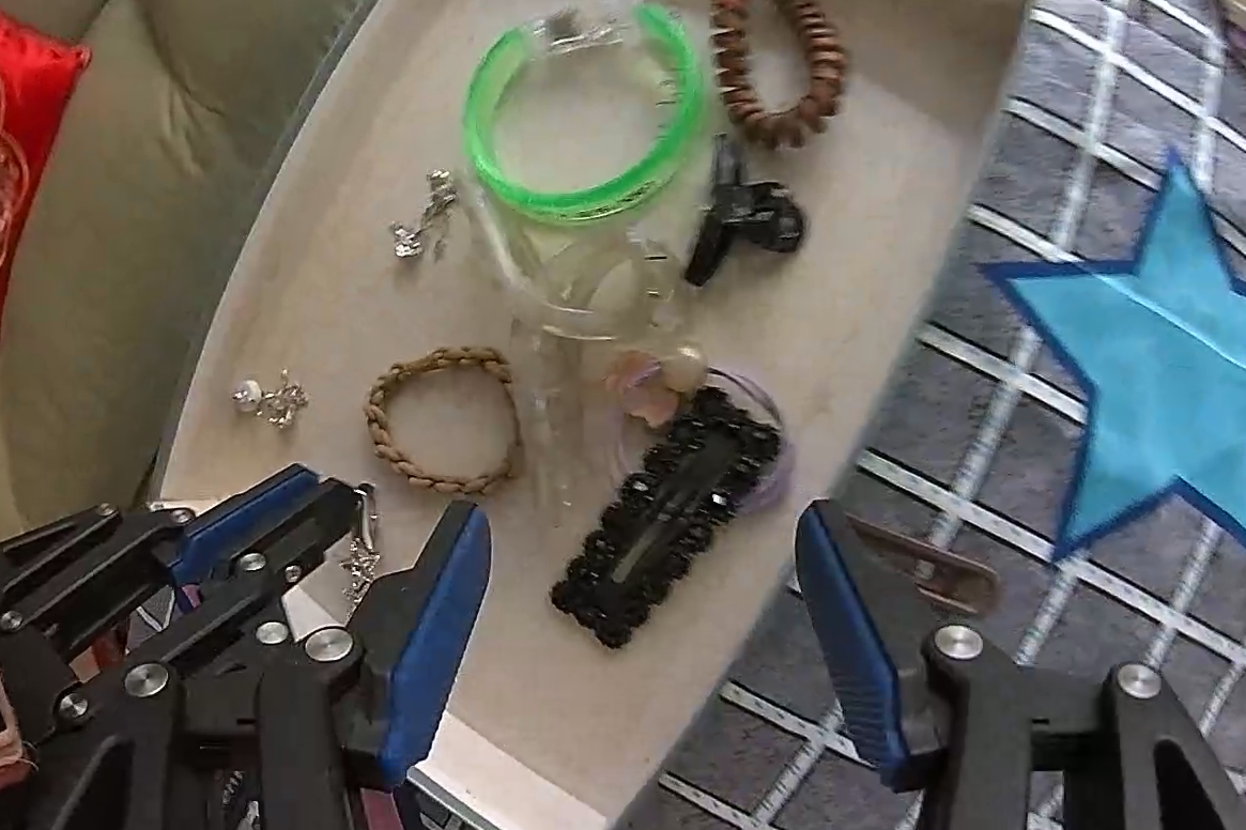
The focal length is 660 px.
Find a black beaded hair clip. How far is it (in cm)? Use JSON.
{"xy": [668, 519], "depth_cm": 17.6}
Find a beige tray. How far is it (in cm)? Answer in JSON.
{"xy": [872, 154], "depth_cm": 18.0}
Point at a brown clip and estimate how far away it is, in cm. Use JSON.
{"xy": [935, 566], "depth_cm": 16.5}
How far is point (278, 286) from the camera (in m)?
0.228
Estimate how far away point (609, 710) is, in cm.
18.3
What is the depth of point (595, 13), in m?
0.194
